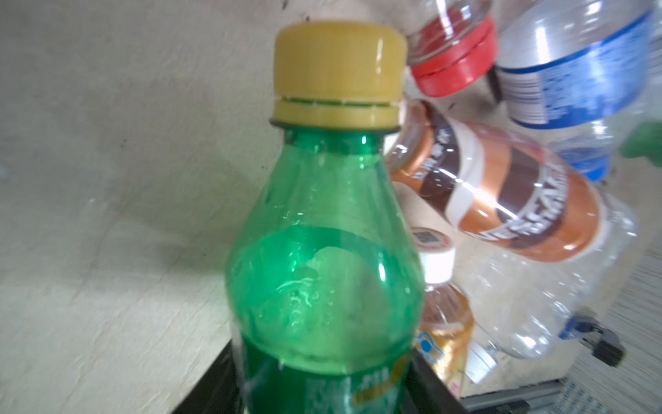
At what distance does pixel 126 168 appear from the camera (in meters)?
0.089

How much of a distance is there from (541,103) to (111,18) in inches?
7.53

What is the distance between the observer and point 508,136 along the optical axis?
0.108 m

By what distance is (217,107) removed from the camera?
95mm

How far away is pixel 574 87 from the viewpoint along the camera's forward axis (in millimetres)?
110

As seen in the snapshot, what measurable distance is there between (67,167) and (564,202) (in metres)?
0.210

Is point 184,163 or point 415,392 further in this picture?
point 184,163

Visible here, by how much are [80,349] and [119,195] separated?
70 mm

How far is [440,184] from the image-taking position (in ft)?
0.345

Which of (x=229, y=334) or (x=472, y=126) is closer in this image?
(x=472, y=126)

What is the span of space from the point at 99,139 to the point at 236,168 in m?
0.048

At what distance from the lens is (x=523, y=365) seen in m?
0.352

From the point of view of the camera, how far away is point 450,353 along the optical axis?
0.117 meters

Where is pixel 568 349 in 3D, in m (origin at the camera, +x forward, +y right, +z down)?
(0.433, 0.468, 0.260)

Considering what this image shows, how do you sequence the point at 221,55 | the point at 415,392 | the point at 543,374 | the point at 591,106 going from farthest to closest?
the point at 543,374 → the point at 591,106 → the point at 221,55 → the point at 415,392

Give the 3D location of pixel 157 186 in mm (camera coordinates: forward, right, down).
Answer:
(95, -65, -5)

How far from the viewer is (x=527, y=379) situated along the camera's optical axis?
381 millimetres

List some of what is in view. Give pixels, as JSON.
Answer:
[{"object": "green bottle", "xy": [323, 268]}]
